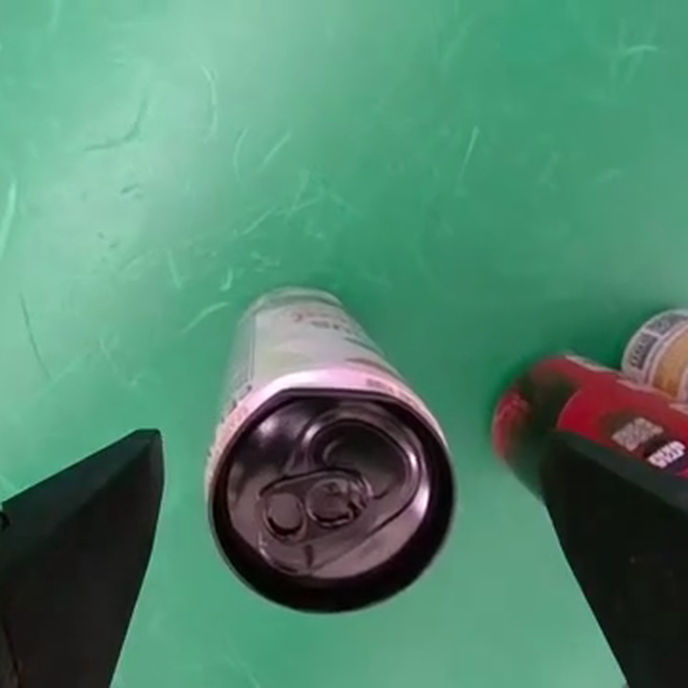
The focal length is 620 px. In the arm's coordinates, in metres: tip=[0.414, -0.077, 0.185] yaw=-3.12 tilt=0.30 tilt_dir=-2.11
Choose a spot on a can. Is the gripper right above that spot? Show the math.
Can: pixel (331, 490)
Where the gripper would land: (320, 422)
Gap right in the picture: about 0.003 m
Gap up in the picture: about -0.016 m
Picture right, in the arm's axes = (cos(yaw), sin(yaw)) = (cos(-3.12), sin(-3.12)) = (-1.000, -0.022)
Picture up, in the arm's axes = (-sin(yaw), cos(yaw)) = (0.022, -1.000)
Move = gap right * picture right + gap up * picture up = 0.003 * (-1.000, -0.022) + (-0.016) * (0.022, -1.000) = (-0.003, 0.016) m
New position = tip + move = (0.414, -0.077) + (-0.003, 0.016) = (0.411, -0.061) m
Distance to move = sqrt((-0.003)^2 + 0.016^2) = 0.016 m
Lined up (within 0.02 m)? 0.016 < 0.02, so yes
